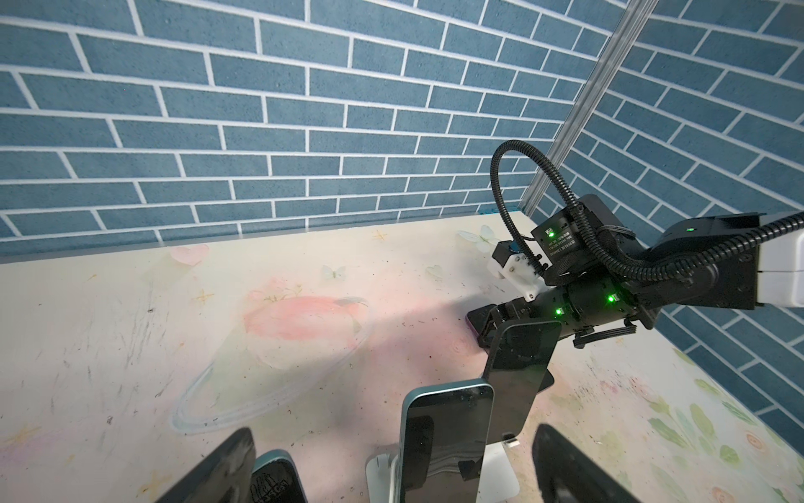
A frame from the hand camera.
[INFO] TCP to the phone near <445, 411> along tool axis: 0.077 m
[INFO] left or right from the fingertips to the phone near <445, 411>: Right
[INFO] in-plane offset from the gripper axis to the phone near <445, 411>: Right 0.040 m, down 0.083 m
